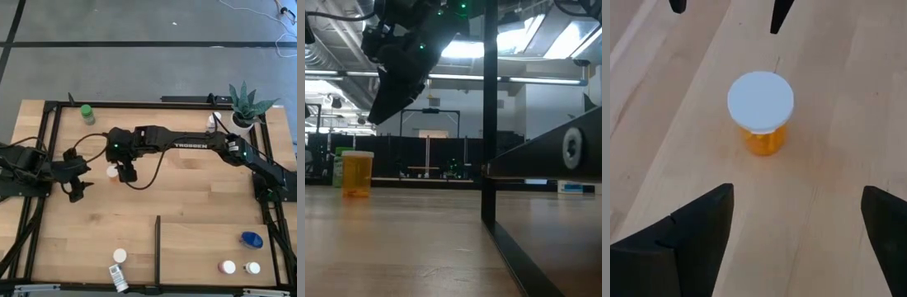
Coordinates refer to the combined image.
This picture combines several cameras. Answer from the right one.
Q1. How far into the scene is the orange bottle located at <761, 111>, counting from the camera in centimeters?
A1. 18.1

Q2. How much should the hand move in the plane perpendicular to the gripper's axis to point right at the orange bottle located at <761, 111> in centimeters? Use signs: + is right and up.
A2. -2.0, +1.8

